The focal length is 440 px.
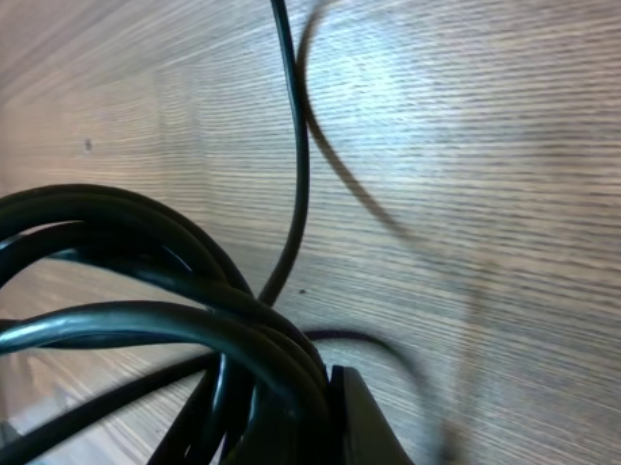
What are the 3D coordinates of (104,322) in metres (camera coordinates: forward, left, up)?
(0.084, 0.039, -0.017)

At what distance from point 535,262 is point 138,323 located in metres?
0.125

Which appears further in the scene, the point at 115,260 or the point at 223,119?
the point at 223,119

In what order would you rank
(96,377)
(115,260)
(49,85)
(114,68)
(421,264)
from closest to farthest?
(115,260), (421,264), (114,68), (49,85), (96,377)

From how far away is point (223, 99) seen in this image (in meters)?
0.235

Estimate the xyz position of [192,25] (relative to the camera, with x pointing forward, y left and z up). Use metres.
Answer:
(0.240, 0.064, 0.114)

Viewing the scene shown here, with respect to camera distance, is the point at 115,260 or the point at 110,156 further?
the point at 110,156

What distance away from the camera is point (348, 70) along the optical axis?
7.06 inches

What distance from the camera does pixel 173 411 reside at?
1.139ft

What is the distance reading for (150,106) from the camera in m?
0.283

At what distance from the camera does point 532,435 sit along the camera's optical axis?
0.517 feet

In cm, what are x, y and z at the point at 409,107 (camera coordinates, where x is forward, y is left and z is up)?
(16.5, -3.8, 4.8)

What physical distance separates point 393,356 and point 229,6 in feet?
0.611

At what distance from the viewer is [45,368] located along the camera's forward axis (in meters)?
0.569

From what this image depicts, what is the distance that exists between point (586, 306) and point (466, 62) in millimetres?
90

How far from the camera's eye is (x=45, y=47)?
376 mm

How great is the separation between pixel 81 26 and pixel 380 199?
28.0cm

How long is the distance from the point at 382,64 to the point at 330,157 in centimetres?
4.5

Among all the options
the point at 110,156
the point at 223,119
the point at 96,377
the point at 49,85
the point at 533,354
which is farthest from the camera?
the point at 96,377

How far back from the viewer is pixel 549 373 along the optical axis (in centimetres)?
14.9

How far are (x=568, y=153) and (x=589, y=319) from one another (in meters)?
0.054

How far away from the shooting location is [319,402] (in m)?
0.080

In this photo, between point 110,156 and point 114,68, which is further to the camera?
point 110,156
